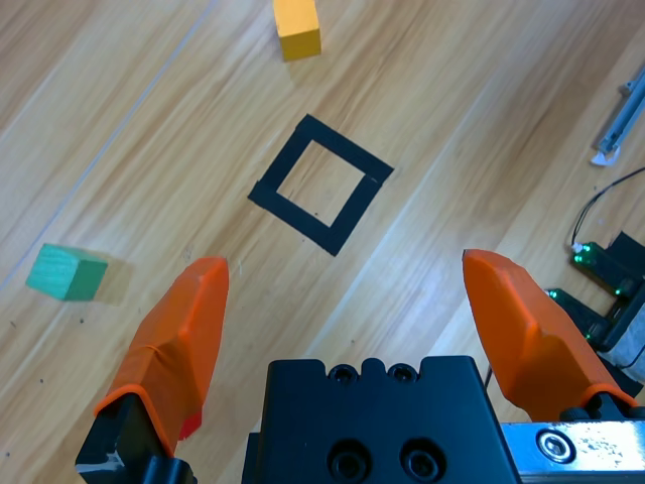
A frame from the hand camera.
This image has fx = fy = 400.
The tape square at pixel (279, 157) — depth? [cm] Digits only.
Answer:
38.8
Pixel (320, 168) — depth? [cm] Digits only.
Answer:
38.4
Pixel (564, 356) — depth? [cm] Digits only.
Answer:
8.9
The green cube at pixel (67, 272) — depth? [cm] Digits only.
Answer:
34.4
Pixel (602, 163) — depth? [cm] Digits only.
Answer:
36.6
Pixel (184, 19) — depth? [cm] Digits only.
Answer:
41.3
